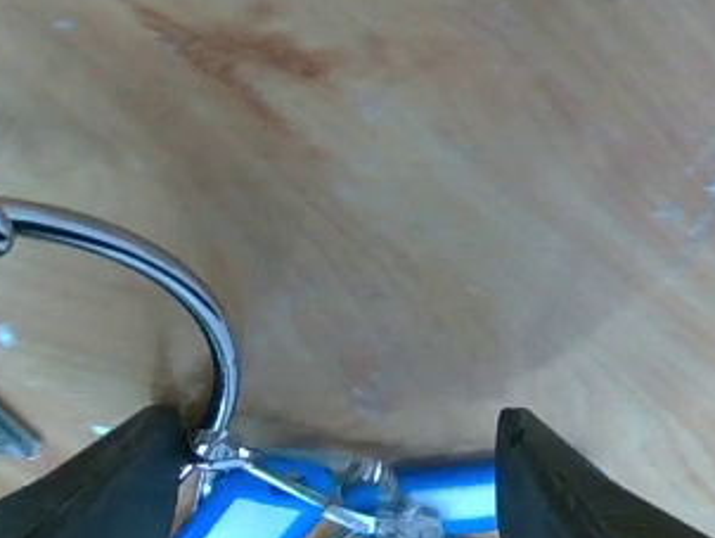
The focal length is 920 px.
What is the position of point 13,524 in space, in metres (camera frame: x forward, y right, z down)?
(0.094, -0.035, 0.026)

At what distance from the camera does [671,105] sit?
0.12 m

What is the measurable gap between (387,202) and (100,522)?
56 millimetres

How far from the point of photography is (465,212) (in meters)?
0.13

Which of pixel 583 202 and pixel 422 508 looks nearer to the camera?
pixel 583 202

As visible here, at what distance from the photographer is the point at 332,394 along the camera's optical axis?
15.1 cm

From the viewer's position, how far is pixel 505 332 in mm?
147

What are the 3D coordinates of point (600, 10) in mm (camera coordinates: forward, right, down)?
(113, 30, -31)

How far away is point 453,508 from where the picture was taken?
0.554 feet

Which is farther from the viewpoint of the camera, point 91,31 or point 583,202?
point 583,202

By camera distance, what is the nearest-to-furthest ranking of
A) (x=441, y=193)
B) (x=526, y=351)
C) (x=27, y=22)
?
(x=27, y=22) < (x=441, y=193) < (x=526, y=351)

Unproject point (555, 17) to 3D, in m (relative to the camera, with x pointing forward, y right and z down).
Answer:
(0.113, 0.024, -0.030)

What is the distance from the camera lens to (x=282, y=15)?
10.9 cm

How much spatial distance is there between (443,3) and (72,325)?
70 millimetres

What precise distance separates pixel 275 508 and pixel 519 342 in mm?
52

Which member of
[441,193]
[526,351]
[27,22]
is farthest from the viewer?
[526,351]

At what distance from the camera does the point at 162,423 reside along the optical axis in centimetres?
13.8

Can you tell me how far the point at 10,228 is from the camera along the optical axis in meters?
0.12

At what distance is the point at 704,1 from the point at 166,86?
0.07 meters

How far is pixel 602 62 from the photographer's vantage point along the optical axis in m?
0.12

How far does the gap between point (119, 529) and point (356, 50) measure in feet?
0.21

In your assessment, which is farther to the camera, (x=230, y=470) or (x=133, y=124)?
(x=230, y=470)
